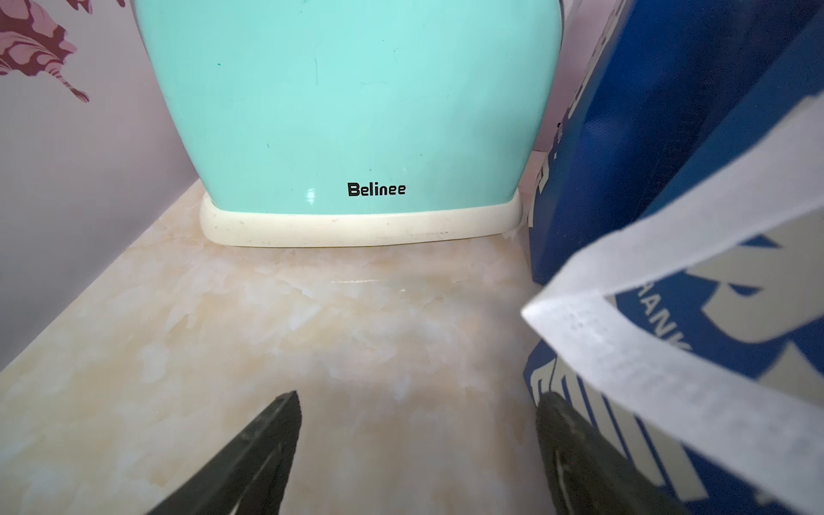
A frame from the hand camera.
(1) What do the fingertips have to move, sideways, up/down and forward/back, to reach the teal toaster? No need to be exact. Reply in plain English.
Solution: The displacement from the fingertips to the teal toaster in the end-effector frame is 1 inch left, 3 inches up and 5 inches forward.
